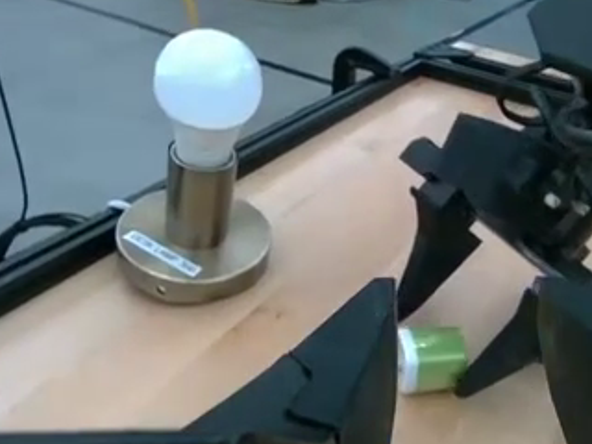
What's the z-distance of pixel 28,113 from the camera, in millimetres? about 2714 millimetres
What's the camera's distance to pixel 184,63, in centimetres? about 33.0 centimetres
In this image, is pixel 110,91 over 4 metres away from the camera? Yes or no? no
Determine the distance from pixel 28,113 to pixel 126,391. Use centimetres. about 263.5 centimetres
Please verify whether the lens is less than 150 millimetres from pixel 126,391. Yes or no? no
